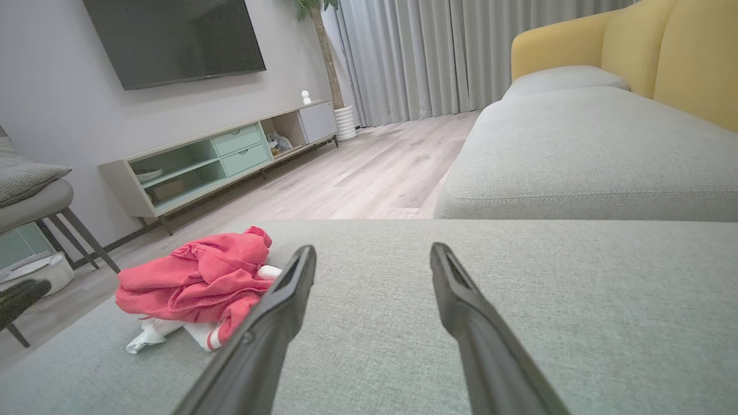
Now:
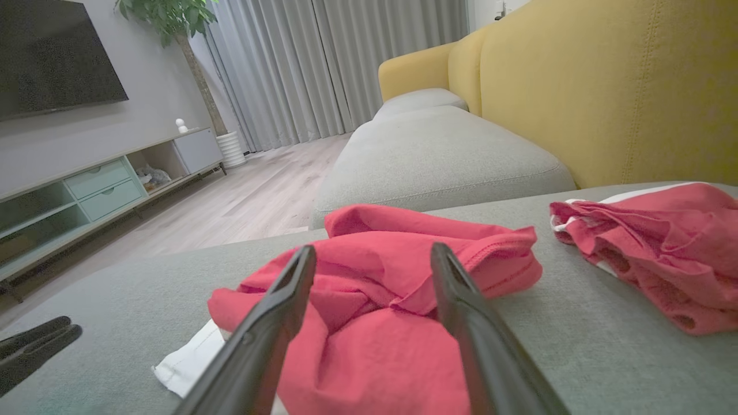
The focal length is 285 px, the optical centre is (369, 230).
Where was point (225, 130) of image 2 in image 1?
[342, 104]
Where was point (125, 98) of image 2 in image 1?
[264, 68]
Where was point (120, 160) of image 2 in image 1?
[255, 125]
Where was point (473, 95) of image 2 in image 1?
[643, 74]
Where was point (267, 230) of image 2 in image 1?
[374, 206]
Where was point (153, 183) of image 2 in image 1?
[278, 148]
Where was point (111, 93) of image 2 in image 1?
[254, 63]
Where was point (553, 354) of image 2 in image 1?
out of view
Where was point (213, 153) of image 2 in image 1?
[330, 125]
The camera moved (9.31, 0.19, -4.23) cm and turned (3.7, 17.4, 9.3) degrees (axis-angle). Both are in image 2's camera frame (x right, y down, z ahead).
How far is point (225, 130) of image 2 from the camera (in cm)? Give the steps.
Match in image 1: (342, 104)
Lens distortion: small
With the camera's turn undone = (342, 104) rotated by (-3.7, -17.4, -9.3) degrees = (231, 129)
Shift in x = 231 - 225 = 6 px, too small to triangulate
Depth by eye ≈ 315.4 cm
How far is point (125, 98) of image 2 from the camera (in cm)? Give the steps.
Match in image 1: (264, 68)
Lens distortion: too large to triangulate
Depth by eye ≈ 219.0 cm
